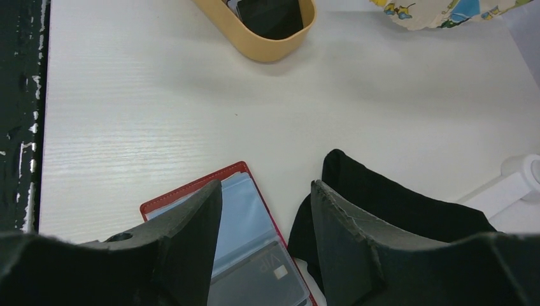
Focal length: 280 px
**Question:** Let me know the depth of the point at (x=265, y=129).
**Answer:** 29.7 centimeters.

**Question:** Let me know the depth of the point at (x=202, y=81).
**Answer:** 29.5 centimeters.

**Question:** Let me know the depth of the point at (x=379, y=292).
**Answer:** 6.2 centimeters.

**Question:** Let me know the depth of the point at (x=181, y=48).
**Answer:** 30.1 centimeters.

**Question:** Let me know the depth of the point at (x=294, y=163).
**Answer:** 29.3 centimeters.

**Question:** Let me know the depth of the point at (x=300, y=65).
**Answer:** 33.9 centimeters.

